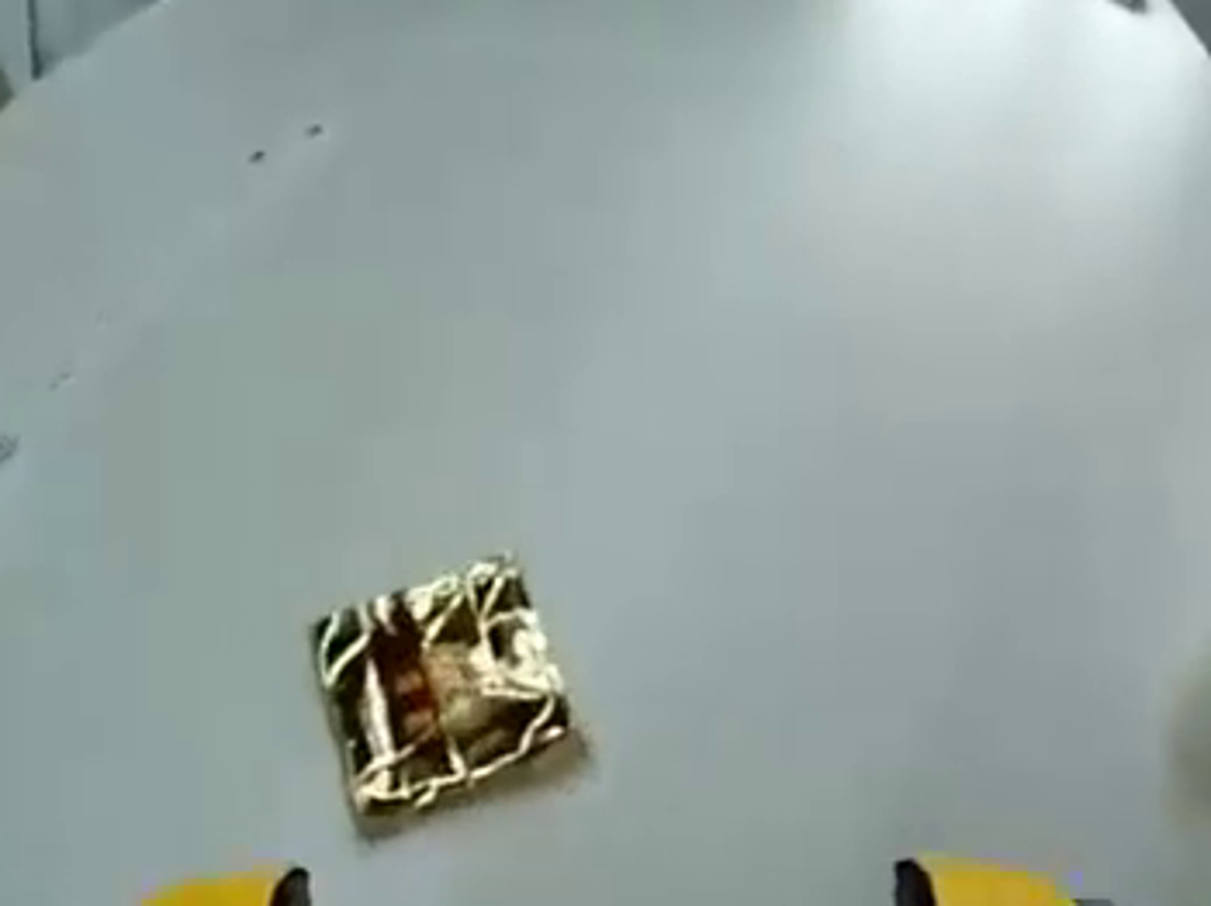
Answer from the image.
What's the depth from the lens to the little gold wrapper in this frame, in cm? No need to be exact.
19 centimeters
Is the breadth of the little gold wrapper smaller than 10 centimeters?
yes
